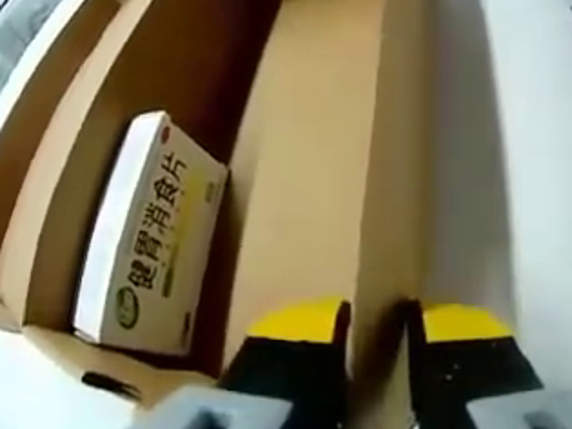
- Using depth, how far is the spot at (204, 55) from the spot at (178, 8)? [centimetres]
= 3.9
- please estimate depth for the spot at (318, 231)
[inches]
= 7.7
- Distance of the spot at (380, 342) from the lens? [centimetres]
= 10.0
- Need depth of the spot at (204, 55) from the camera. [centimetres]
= 25.1
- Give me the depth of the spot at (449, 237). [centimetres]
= 16.5
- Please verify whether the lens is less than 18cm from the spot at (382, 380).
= Yes.
